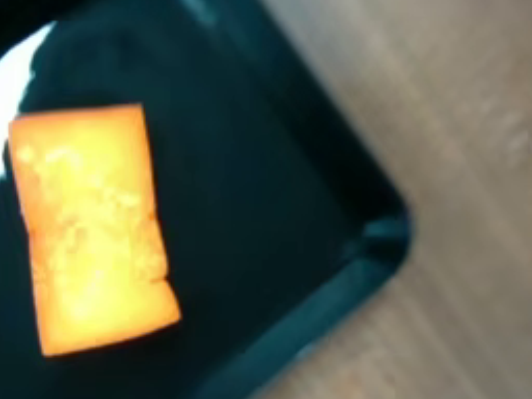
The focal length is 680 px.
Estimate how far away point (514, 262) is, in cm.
33.4
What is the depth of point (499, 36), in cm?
33.2
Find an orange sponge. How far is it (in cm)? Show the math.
Position in the image: (80, 150)
Edges: (75, 111), (112, 341)
Apparent span = √((112 − 75)² + (341 − 111)²) = 233 px
Actual span ≈ 9.0 cm
Distance from the camera = focal length × actual span ÷ apparent span = 680 × 9.0 ÷ 233 = 26.3 cm
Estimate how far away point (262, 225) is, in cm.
30.7
